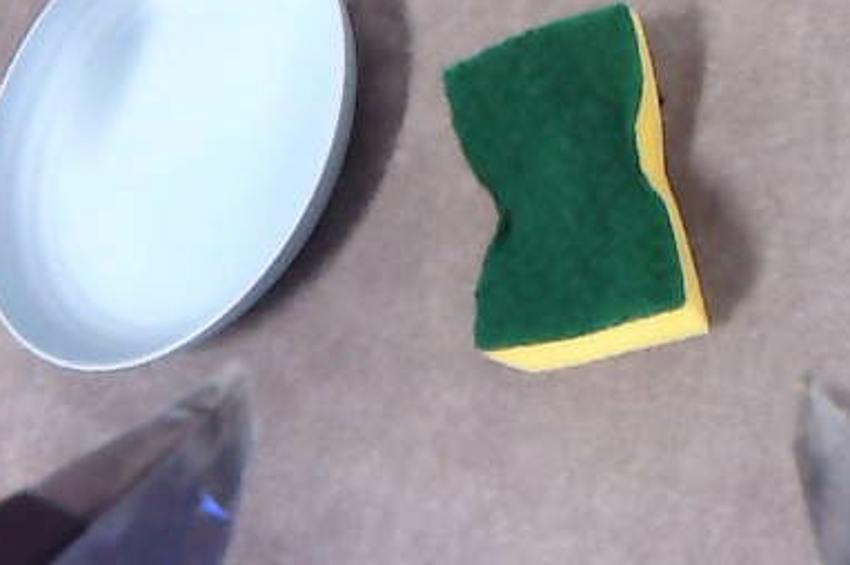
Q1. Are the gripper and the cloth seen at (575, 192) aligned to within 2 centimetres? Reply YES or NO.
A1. NO

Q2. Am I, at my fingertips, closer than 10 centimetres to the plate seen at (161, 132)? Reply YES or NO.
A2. NO

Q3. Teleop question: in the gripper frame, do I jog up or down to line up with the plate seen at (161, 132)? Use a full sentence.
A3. In the tool frame, the vertical direction toward the plate seen at (161, 132) is down.

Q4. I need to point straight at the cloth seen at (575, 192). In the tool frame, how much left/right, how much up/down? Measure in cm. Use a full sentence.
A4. Aligning the claw with the cloth seen at (575, 192) in the gripper frame takes 1.5 centimetres right and 3.1 centimetres down.

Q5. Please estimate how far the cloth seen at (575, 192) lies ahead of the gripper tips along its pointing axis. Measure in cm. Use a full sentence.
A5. For the fingertips to be even with the cloth seen at (575, 192), the arm must advance 16.2 centimetres.

